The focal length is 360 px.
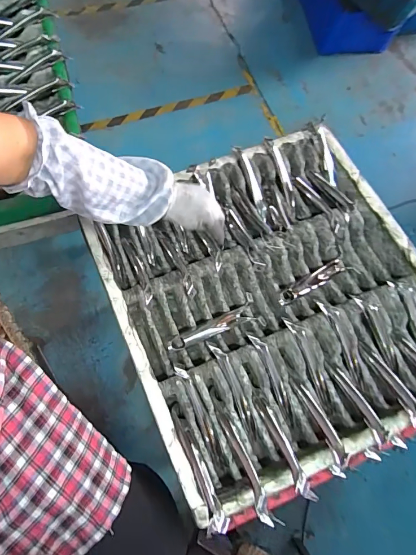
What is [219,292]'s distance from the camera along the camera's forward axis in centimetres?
66.4

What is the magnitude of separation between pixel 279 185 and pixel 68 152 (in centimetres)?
46.5

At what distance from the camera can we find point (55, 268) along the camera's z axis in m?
1.221

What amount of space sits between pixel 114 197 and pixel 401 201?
135.1cm

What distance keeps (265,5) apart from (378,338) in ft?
6.186

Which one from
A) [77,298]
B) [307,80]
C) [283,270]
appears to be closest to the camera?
[283,270]

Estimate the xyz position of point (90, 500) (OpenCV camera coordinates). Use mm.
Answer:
(-159, 287, 460)

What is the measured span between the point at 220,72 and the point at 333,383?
144.7 centimetres

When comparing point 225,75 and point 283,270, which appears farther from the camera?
point 225,75

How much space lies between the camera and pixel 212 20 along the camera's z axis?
166.2 centimetres

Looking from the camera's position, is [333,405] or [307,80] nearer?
[333,405]

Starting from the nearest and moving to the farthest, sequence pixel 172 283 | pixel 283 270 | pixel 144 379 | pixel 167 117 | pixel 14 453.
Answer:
pixel 14 453 → pixel 144 379 → pixel 172 283 → pixel 283 270 → pixel 167 117

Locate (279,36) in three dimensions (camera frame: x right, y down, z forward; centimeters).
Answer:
(32.1, -120.7, 182.4)

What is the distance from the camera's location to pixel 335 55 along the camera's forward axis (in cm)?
174.1

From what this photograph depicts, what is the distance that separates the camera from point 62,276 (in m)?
1.217

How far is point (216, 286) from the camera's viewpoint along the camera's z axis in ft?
2.168

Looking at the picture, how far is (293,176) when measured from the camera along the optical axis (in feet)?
2.547

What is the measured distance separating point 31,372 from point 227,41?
5.618 feet

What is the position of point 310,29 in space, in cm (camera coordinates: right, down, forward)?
(44.5, -117.0, 174.7)

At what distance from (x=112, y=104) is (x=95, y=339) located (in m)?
0.964

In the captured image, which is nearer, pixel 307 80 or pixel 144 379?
pixel 144 379

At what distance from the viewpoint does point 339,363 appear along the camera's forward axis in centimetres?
66.5

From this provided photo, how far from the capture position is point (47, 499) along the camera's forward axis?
0.428m
